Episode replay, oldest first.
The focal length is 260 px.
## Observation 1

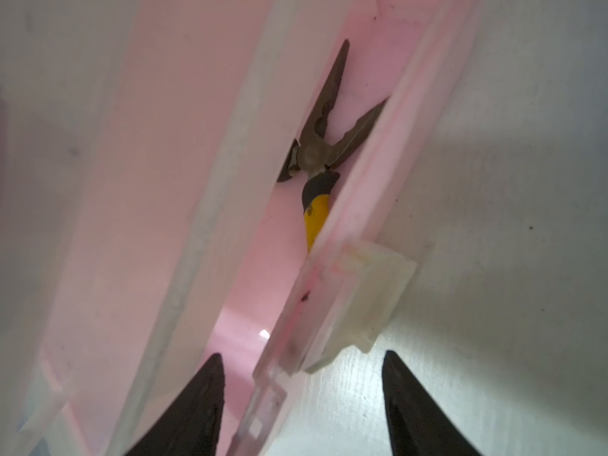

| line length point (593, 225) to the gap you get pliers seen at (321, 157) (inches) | 4.4 |
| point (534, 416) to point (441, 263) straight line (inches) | 2.5 |
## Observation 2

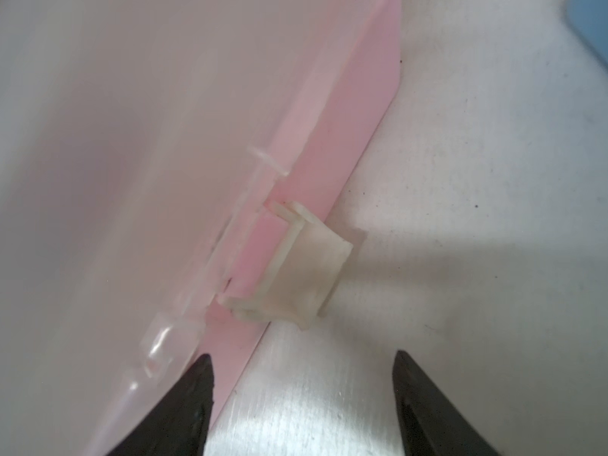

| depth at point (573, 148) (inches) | 4.7 |
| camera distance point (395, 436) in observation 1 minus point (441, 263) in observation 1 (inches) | -1.5 |
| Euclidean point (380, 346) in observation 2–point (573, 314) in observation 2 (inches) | 3.0 |
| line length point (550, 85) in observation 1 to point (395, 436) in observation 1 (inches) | 5.5 |
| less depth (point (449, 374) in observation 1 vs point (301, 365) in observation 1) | point (301, 365) in observation 1 |
